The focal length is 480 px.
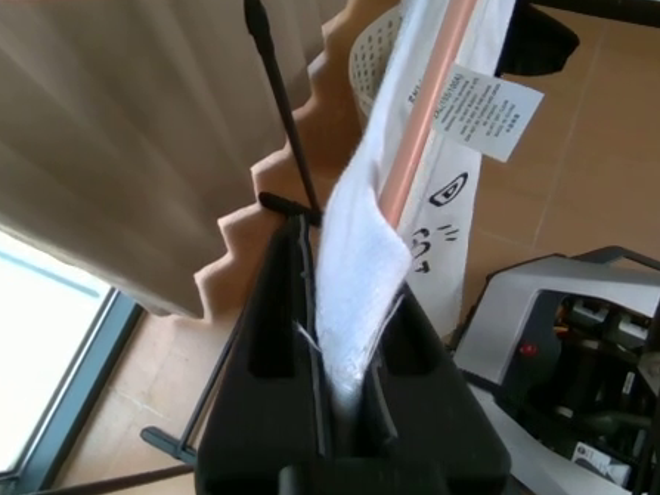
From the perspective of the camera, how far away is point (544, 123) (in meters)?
1.485

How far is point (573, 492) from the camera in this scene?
3.064 feet

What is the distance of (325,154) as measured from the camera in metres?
1.508

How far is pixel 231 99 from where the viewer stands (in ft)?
3.788

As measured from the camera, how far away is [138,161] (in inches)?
35.76

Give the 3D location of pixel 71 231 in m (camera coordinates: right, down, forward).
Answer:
(-0.446, -0.028, 0.785)

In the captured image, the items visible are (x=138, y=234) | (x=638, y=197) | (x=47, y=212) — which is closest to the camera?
(x=47, y=212)

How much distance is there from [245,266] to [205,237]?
194 millimetres

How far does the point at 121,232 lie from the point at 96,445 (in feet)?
2.421

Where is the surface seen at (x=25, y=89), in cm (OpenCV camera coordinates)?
(-40.9, -21.3, 60.5)

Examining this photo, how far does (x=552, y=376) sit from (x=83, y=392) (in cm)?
120.3

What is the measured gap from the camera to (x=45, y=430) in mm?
1268

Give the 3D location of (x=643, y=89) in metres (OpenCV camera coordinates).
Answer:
(0.910, -0.462, 1.480)

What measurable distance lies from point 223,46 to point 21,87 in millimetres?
520

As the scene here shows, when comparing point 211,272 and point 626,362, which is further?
point 211,272

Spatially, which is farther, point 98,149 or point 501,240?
point 501,240

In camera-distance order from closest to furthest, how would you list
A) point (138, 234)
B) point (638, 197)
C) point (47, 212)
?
point (47, 212) → point (138, 234) → point (638, 197)

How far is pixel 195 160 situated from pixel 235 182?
210 millimetres

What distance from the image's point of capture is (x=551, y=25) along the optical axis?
1.139 metres

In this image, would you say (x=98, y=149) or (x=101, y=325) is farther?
(x=101, y=325)

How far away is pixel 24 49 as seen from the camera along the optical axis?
1.909ft

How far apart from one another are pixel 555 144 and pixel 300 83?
0.769 meters

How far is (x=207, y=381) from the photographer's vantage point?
1296mm
